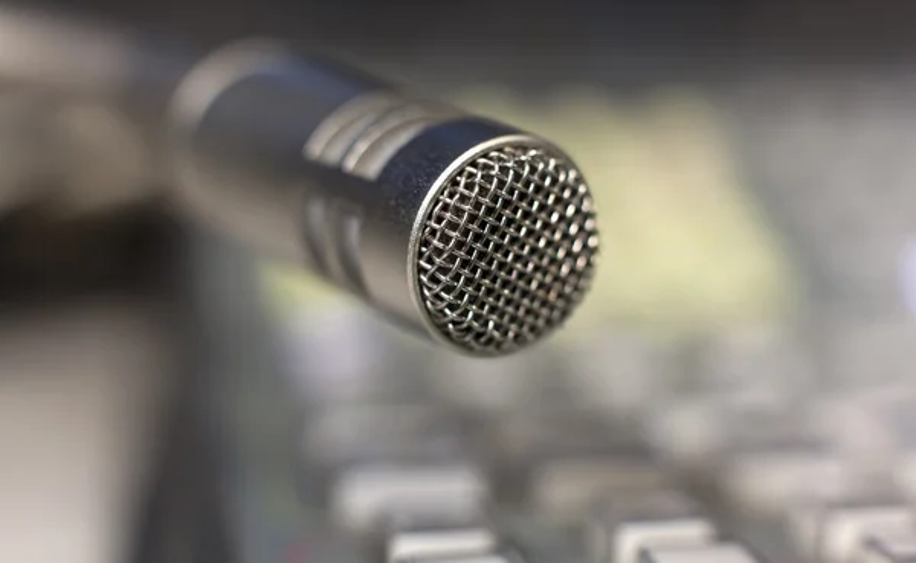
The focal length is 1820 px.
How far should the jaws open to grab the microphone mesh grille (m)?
0.02 m or so.

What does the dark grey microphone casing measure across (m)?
Something like 0.02 m.

